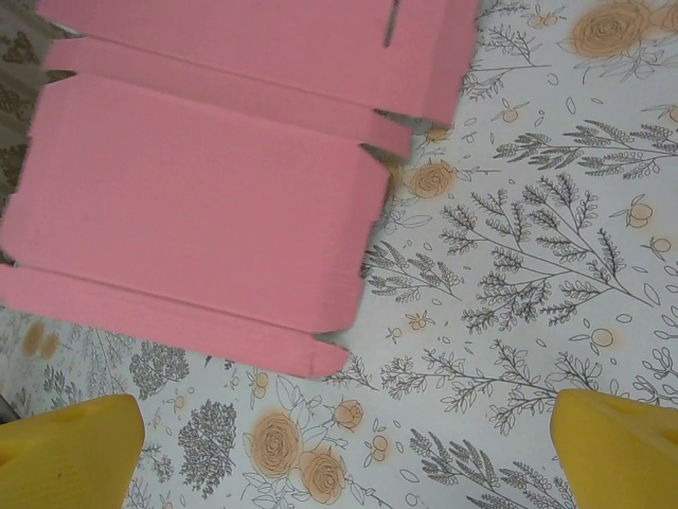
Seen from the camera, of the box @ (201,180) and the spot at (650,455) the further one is the box @ (201,180).
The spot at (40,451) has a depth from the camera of 6.6 cm.
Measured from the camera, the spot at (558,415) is 9.2 cm away.
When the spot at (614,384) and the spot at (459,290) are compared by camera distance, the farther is the spot at (459,290).
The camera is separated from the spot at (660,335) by 19.2 cm.
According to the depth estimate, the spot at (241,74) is 27.2 cm from the camera.
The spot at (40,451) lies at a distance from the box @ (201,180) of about 21.8 cm.
